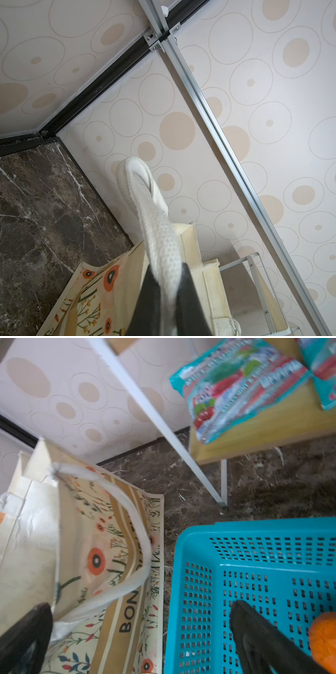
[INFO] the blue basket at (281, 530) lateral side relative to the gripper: right
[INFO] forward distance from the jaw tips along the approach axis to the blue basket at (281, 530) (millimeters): 133
